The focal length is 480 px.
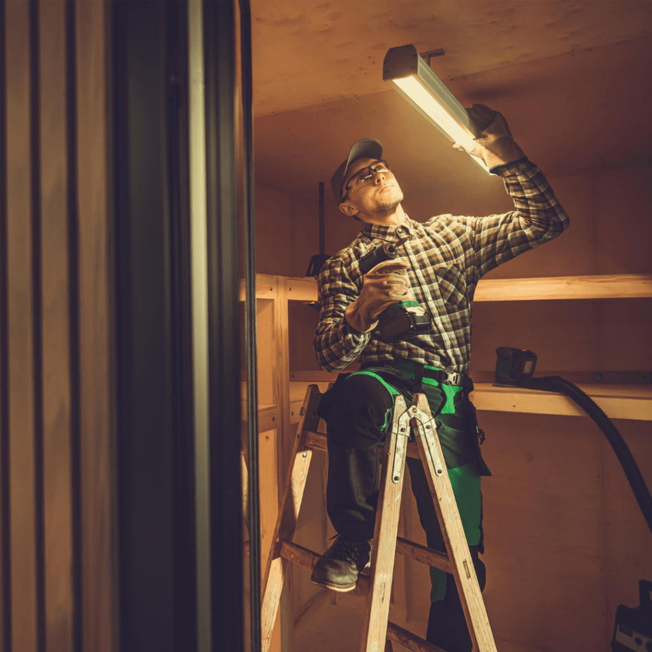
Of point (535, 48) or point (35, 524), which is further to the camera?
point (535, 48)

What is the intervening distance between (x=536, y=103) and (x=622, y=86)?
0.76 feet

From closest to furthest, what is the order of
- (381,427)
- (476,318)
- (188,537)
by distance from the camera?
1. (188,537)
2. (381,427)
3. (476,318)

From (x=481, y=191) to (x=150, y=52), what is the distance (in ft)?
6.89

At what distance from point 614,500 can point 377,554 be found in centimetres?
144

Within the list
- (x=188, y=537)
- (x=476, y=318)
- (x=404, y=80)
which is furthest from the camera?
(x=476, y=318)

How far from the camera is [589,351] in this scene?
7.03 ft

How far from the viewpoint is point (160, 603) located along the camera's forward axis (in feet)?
1.48

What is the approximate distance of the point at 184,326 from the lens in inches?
18.0

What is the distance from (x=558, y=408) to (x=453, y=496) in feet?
2.17

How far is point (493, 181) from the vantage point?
2238mm

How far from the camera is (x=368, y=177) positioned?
1.53 meters

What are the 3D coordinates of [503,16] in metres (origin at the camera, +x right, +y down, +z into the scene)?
(0.39, -0.68, 1.04)

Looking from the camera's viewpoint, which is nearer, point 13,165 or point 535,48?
point 13,165

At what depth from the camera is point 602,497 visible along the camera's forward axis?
2.07 metres

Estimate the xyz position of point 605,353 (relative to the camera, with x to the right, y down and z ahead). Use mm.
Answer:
(1241, 123, 2113)

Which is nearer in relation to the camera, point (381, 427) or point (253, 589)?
point (253, 589)

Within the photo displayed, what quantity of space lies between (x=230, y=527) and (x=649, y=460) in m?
2.10

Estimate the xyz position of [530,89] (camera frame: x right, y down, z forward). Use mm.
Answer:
(607, -701, 1413)

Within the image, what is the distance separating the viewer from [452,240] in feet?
4.93

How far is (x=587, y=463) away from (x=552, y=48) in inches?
66.6

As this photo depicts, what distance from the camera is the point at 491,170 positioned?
1406 mm

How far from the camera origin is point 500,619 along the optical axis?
220cm
